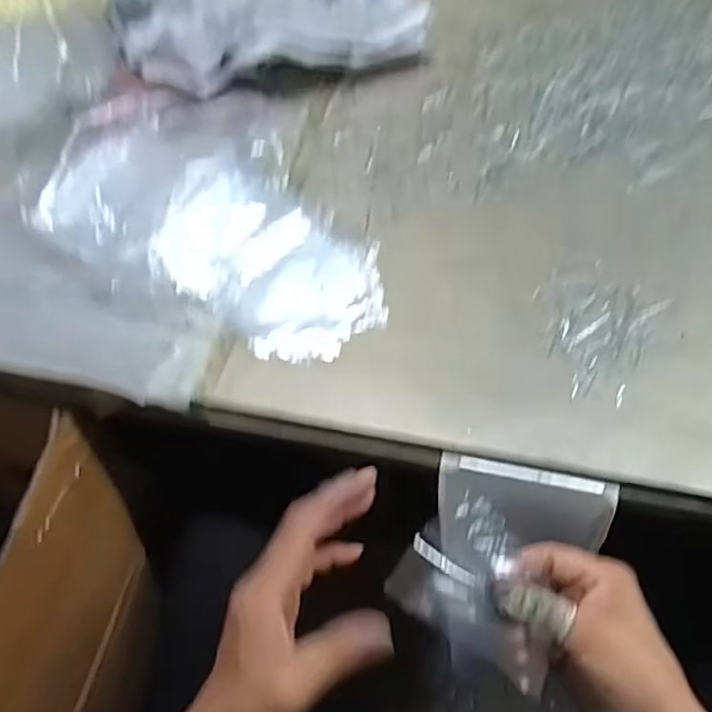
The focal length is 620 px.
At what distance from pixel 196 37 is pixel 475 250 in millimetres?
346

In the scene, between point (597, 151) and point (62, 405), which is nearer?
point (62, 405)

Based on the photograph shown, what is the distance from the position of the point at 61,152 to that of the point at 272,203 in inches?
7.02

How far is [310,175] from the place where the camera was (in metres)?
0.564

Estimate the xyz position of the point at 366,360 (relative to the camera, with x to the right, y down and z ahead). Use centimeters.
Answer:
(1.0, 0.7, 46.0)

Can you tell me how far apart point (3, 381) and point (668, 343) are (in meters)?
0.483

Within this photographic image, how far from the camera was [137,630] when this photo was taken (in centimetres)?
56.8

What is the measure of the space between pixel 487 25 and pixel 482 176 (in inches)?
8.23

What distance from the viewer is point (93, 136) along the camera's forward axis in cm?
58.0

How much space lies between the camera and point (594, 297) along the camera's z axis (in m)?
0.461

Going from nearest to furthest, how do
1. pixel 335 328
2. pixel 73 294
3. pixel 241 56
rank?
pixel 335 328 → pixel 73 294 → pixel 241 56

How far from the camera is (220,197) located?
54.8 centimetres

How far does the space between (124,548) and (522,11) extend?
0.638m

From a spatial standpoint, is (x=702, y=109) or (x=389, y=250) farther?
(x=702, y=109)

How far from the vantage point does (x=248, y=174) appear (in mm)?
568

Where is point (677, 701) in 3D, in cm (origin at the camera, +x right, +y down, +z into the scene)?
(17.1, 18.3, 29.0)

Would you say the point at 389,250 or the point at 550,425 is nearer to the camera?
the point at 550,425

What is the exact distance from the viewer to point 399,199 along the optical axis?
0.539 meters

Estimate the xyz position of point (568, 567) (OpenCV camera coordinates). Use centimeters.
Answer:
(12.6, 12.5, 34.0)

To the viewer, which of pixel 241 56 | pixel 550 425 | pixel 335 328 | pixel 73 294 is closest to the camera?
pixel 550 425

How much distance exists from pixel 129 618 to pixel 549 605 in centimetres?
41.1

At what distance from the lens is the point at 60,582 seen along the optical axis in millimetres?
472

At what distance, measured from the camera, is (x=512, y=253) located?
1.624 ft
